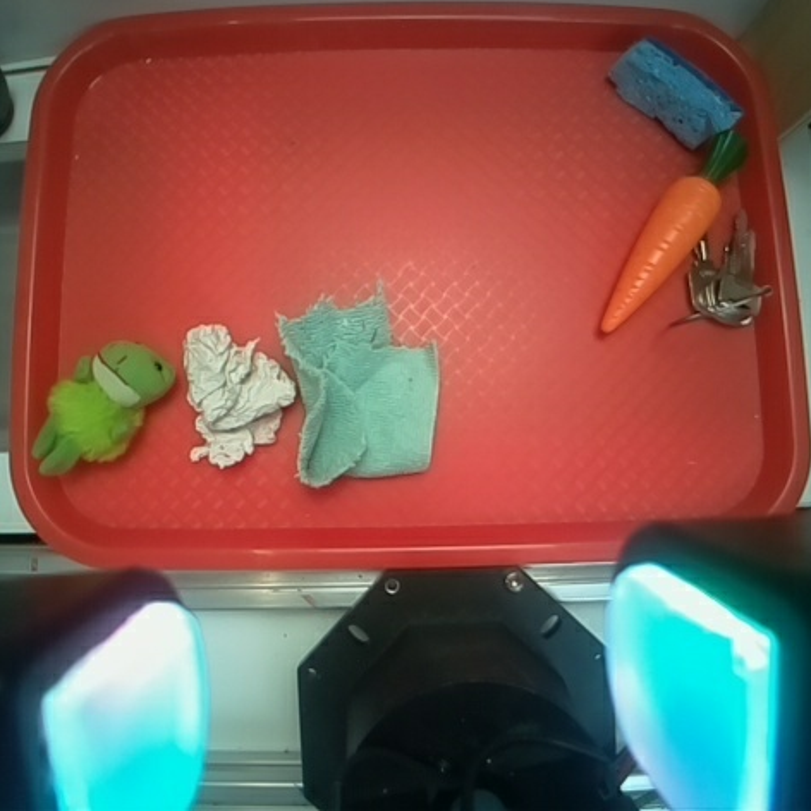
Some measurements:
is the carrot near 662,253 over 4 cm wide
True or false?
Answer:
False.
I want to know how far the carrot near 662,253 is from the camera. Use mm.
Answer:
287 mm.
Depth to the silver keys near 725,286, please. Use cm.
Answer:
29.8 cm.
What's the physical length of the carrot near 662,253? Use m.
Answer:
0.124 m.
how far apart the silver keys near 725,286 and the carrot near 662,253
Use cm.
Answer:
4.4 cm.
